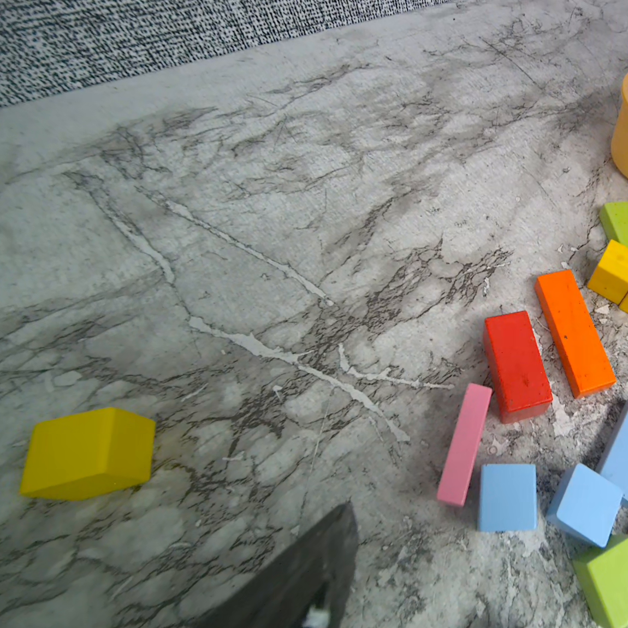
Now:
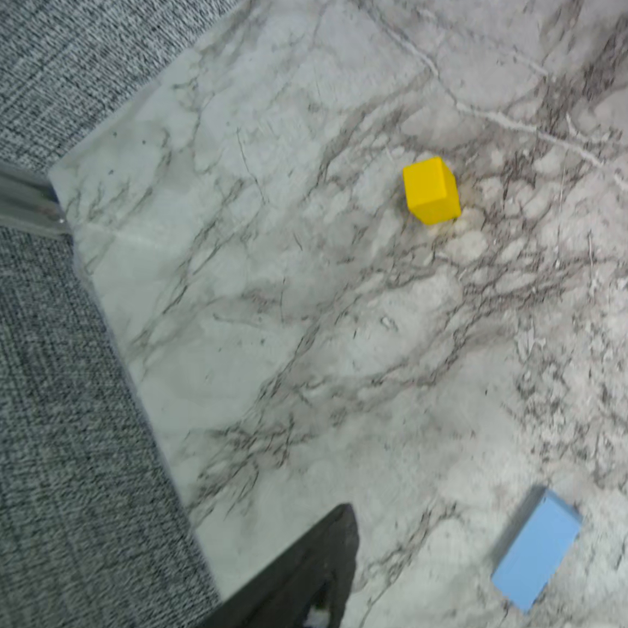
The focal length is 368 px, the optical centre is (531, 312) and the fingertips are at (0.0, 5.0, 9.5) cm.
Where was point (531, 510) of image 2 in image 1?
out of view
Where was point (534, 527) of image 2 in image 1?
out of view
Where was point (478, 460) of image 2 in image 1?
out of view
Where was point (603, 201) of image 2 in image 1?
[371, 456]
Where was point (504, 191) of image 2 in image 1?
[233, 443]
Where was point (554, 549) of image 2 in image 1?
out of view
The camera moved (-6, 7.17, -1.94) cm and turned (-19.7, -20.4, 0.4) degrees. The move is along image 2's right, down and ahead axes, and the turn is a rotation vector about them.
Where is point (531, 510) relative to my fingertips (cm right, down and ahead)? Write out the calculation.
Same point in image 1: out of view, so can't triangulate
Depth ≈ 23.8 cm
Right of the camera ≈ 0.0 cm
Down from the camera ≈ 12.0 cm
Offset = (right, down, depth) − fingertips = (0.0, 12.0, 23.8) − (0.0, 5.0, 9.5) = (0.0, 7.0, 14.3) cm
Would the fingertips close on that exact spot? no
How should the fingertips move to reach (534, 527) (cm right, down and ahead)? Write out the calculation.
Same point in image 1: out of view, so can't triangulate
Depth ≈ 22.2 cm
Right of the camera ≈ 0.2 cm
Down from the camera ≈ 12.2 cm
Offset = (right, down, depth) − fingertips = (0.2, 12.2, 22.2) − (0.0, 5.0, 9.5) = (0.2, 7.2, 12.7) cm
Would the fingertips close on that exact spot? no
